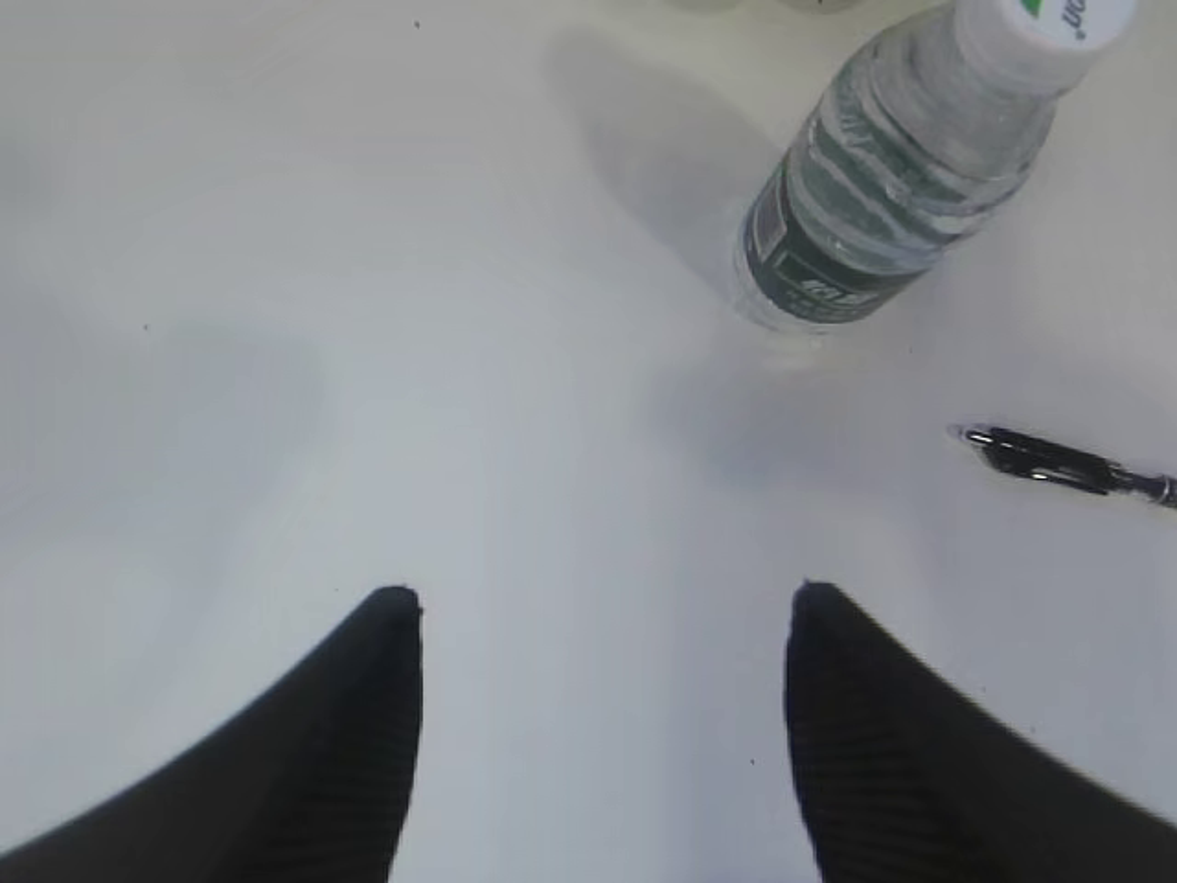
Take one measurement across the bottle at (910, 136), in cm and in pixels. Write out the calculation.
Real size ≈ 5.4 cm
Opposite edges: (832, 85), (1006, 199)
Size in pixels = √((1006 − 832)² + (199 − 85)²) = 208 px
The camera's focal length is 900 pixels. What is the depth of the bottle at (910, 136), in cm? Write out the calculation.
Depth = focal length × real size / size in pixels = 900 × 5.4 / 208 = 23.4 cm
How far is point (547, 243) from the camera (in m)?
0.344
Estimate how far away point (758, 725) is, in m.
0.317
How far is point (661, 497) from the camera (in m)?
0.329
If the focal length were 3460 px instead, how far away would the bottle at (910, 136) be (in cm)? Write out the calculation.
Depth = focal length × real size / size in pixels = 3460 × 5.4 / 208 = 89.8 cm
